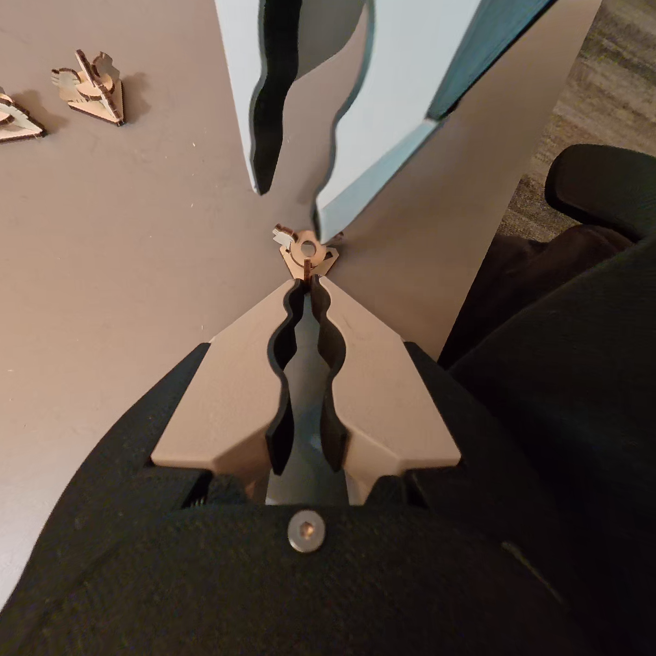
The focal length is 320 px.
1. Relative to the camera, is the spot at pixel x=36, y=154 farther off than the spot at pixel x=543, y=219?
nope
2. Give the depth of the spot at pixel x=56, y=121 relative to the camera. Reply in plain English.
The depth is 0.152 m.
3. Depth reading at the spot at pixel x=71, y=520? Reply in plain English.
The camera is 0.054 m from the spot at pixel x=71, y=520.
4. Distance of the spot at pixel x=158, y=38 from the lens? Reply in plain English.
Roughly 0.172 m from the viewpoint.
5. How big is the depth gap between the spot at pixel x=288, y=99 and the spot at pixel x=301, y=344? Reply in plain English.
The spot at pixel x=288, y=99 is farther by 0.028 m.
